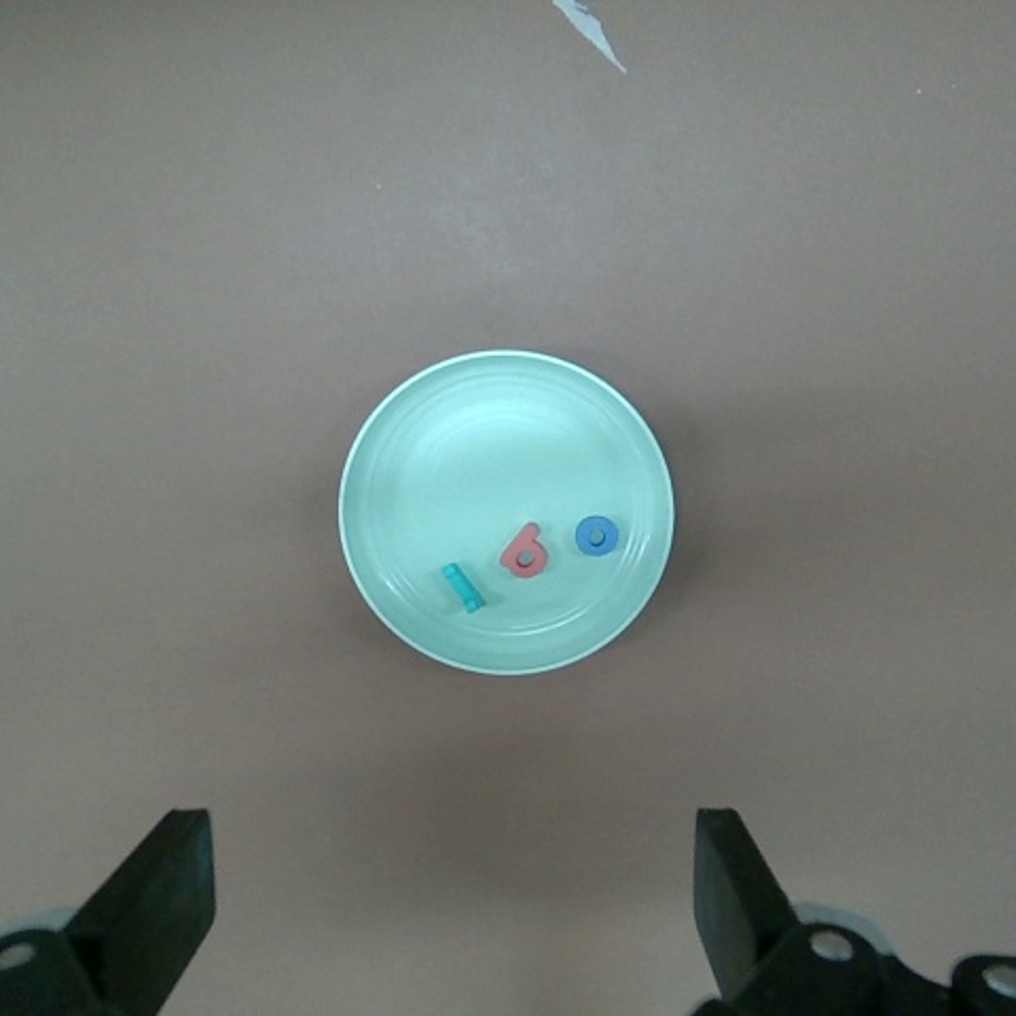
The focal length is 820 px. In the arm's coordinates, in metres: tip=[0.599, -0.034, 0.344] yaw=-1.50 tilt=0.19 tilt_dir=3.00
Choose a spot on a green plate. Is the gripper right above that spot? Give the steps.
Green plate: pixel (498, 443)
Where the gripper would land: (513, 466)
Gap right in the image ≈ -0.009 m
Gap up in the image ≈ 0.015 m
Image right, in the arm's axes = (cos(yaw), sin(yaw)) = (cos(-1.50), sin(-1.50)) = (0.071, -0.997)
Image up, in the arm's axes = (-sin(yaw), cos(yaw)) = (0.997, 0.071)
Move = gap right * image right + gap up * image up = -0.009 * (0.071, -0.997) + 0.015 * (0.997, 0.071) = (0.014, 0.010) m
Target = tip + move = (0.599, -0.034) + (0.014, 0.010) = (0.613, -0.024) m
Length of the move = sqrt(0.014^2 + 0.010^2) = 0.017 m
Lined up (within 0.02 m)? 0.017 < 0.02, so yes
